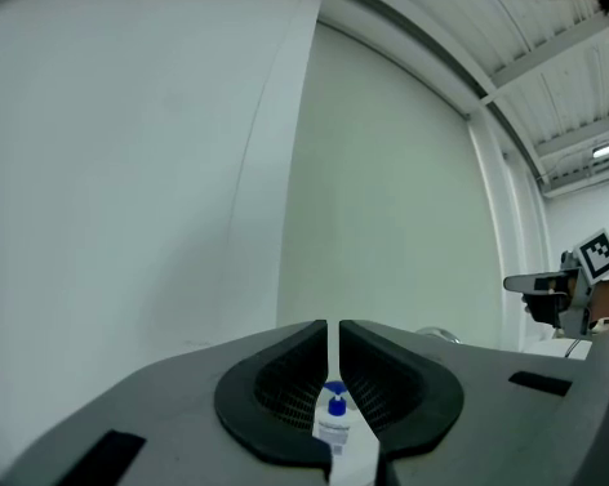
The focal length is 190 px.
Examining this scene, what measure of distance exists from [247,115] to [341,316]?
0.559m

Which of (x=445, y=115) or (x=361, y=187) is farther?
(x=445, y=115)

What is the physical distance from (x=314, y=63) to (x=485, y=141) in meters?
1.536

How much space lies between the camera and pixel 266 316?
13.11 inches

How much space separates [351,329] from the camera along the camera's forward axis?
0.308ft

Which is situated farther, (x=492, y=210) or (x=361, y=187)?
(x=492, y=210)

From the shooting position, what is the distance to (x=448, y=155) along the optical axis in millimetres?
916

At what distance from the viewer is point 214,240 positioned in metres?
0.322

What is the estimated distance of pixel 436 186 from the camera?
79.9cm

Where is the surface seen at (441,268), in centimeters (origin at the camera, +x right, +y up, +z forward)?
(58.6, -12.2, 71.9)

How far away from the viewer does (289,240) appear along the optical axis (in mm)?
514

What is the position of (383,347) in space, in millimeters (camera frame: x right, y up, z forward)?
(33, -46, 75)

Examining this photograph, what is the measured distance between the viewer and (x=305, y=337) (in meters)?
0.089

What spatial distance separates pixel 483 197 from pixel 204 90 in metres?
1.641

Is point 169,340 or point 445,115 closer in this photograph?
point 169,340

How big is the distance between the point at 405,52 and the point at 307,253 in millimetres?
1517

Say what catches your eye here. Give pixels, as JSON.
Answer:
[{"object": "white bottle", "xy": [336, 424]}]

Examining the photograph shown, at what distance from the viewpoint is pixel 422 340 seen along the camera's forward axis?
0.241ft
